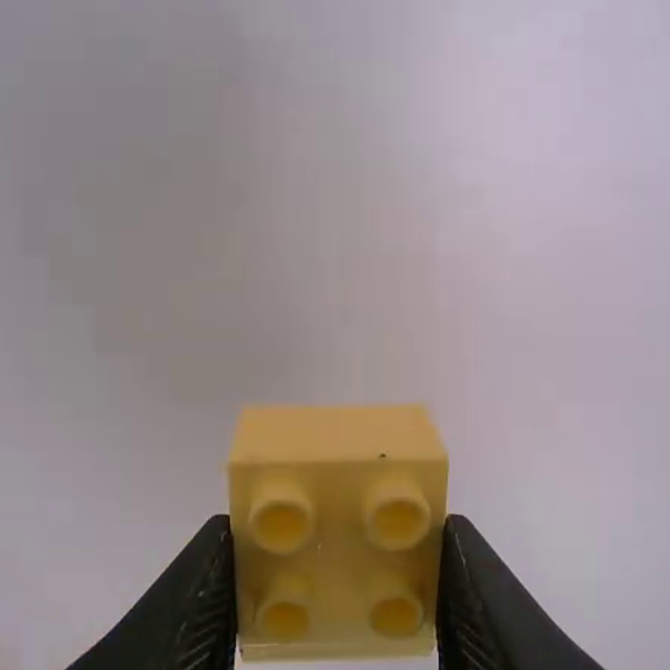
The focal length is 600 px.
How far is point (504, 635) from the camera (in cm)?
5.9
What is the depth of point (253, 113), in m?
0.140
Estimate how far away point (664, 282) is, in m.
0.153
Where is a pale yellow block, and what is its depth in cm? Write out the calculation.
Pixel: (337, 488)
Opposite edges: (337, 407), (340, 657)
Apparent span = √((340 − 337)² + (657 − 407)²) = 250 px
Actual span ≈ 3.8 cm
Distance from the camera = focal length × actual span / apparent span = 600 × 3.8 / 250 = 9.1 cm
